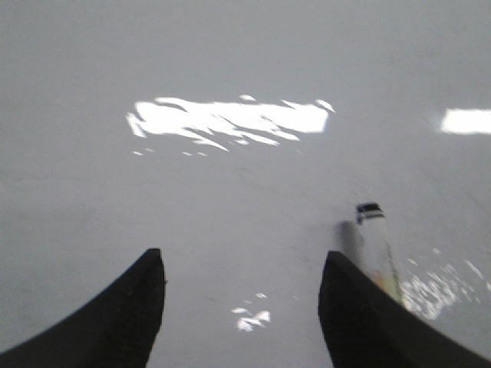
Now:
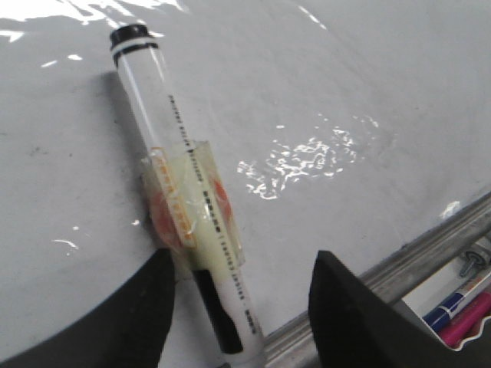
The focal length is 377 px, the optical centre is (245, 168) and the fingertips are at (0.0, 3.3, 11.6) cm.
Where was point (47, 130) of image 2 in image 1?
[311, 248]
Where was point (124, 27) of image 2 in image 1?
[368, 205]
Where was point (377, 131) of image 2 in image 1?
out of view
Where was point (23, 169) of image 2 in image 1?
[298, 267]
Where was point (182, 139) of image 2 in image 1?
[391, 268]
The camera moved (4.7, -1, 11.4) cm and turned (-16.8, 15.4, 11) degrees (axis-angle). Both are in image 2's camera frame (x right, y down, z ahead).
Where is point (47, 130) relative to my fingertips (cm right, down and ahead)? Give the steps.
In image 1: (311, 248)
Lens distortion: small
Without the rotation = (311, 248) rotated by (16.8, -15.4, -11) degrees = (212, 132)
Shift in x = 212 - 47 = 165 px
Pixels from centre = 212 - 245 = -33 px
Depth = (focal length * move right - pixels from centre * move ahead) / shift = (377 * 4.7 - (-33) * 11.4) / 165 = (1771.9 - (-376.2)) / 165 = 2148.1 / 165 = 13.0 cm
Right of the camera = (x - centre x) * depth / focal length = (47 - 245) * 13.0 / 377 = -6.8 cm
Down from the camera = (y - centre y) * depth / focal length = (130 - 168) * 13.0 / 377 = -1.3 cm
From the fingertips = (right, down, depth) - fingertips = (-6.8, -1.3, 13.0) - (0.0, 3.3, 11.6) = (-6.8, -4.6, 1.4) cm
Between the fingers? no
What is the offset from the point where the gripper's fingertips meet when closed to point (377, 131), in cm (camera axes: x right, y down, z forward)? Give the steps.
In image 1: out of view, so can't triangulate
Depth by eye ≈ 21.3 cm
Right of the camera = (x - centre x) * depth / focal length = (377 - 245) * 21.3 / 377 = 7.5 cm
Down from the camera = (y - centre y) * depth / focal length = (131 - 168) * 21.3 / 377 = -2.1 cm
From the fingertips = (right, down, depth) - fingertips = (7.5, -2.1, 21.3) - (0.0, 3.3, 11.6) = (7.5, -5.4, 9.7) cm
Between the fingers? no
